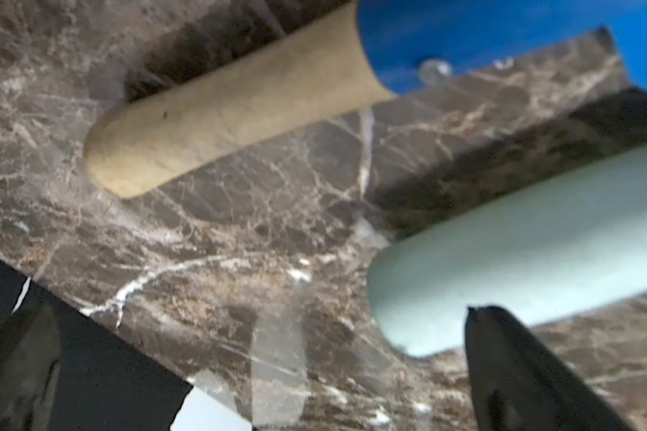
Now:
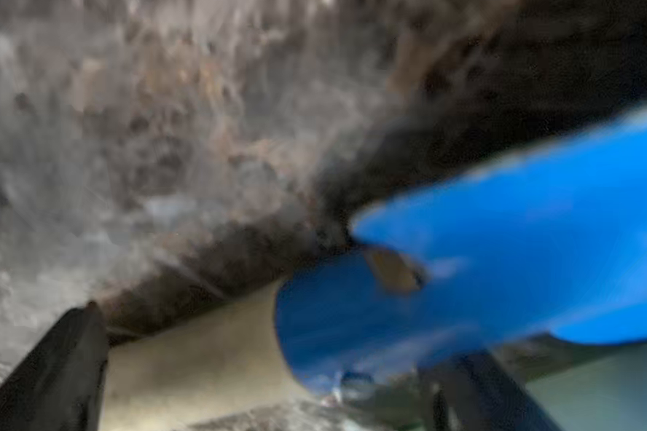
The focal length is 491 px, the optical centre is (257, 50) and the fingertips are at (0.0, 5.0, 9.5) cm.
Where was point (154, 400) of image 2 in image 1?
[209, 112]
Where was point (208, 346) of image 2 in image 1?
[275, 54]
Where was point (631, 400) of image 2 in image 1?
out of view
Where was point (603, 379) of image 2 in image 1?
out of view
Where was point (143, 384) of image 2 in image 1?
[199, 101]
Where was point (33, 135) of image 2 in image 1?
out of view
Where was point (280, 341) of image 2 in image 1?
[361, 33]
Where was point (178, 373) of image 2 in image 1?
[239, 85]
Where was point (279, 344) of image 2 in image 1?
[359, 36]
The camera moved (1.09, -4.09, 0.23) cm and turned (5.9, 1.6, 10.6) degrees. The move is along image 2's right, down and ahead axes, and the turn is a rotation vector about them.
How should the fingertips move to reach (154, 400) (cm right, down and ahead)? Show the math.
Match in image 1: (209, 112)
Lens distortion: small
With the camera's turn undone = (209, 112) rotated by (-5.9, -1.6, -10.6) degrees = (211, 174)
Shift in y = 174 - 400 = -226 px
Pixels from centre = 174 - 50 = 124 px
Depth = (focal length * move down - pixels from centre * move ahead) / shift = (491 * (-4.09) - 124 * 0.23) / (-226) = (-2008.19 - 28.52) / (-226) = -2036.71 / (-226) = 9.0 cm
Right of the camera: about -1.9 cm
Down from the camera: about 6.0 cm
From the fingertips = (right, down, depth) - fingertips = (-1.9, 6.0, 9.0) - (0.0, 5.0, 9.5) = (-1.9, 1.0, -0.5) cm
Between the fingers? yes
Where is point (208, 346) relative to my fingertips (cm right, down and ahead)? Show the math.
Match in image 1: (275, 54)
Lens distortion: small
With the camera's turn undone = (275, 54) rotated by (-5.9, -1.6, -10.6) degrees = (267, 102)
Shift in y = 102 - 346 = -244 px
Pixels from centre = 102 - 50 = 52 px
Depth = (focal length * move down - pixels from centre * move ahead) / shift = (491 * (-4.09) - 52 * 0.23) / (-244) = (-2008.19 - 11.96) / (-244) = -2020.15 / (-244) = 8.3 cm
Right of the camera: about -0.8 cm
Down from the camera: about 4.7 cm
From the fingertips = (right, down, depth) - fingertips = (-0.8, 4.7, 8.3) - (0.0, 5.0, 9.5) = (-0.8, -0.3, -1.2) cm
Between the fingers? yes
